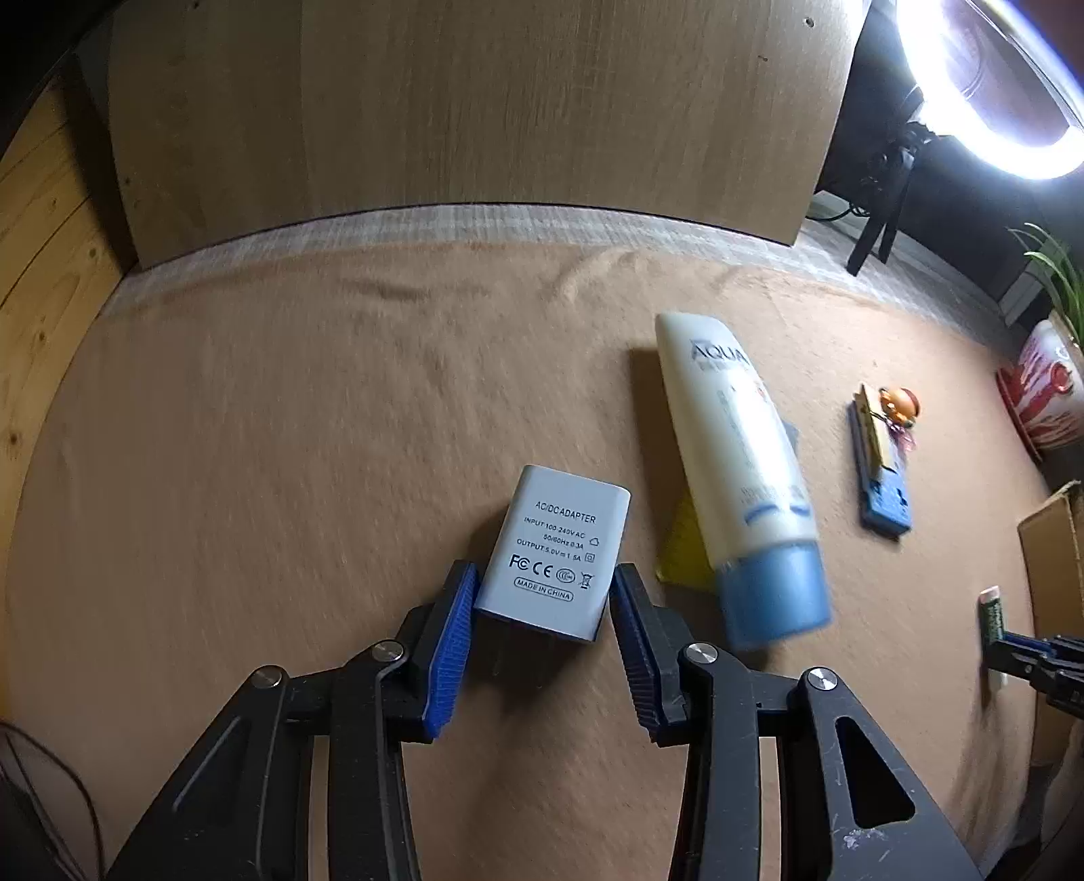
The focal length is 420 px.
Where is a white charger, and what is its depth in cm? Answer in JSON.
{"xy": [555, 555], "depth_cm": 11.3}
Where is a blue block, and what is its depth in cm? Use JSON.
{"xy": [882, 500], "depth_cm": 15.7}
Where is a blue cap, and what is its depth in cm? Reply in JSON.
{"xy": [773, 594], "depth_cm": 10.9}
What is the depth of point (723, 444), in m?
0.135
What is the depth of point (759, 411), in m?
0.143
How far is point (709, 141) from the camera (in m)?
0.212
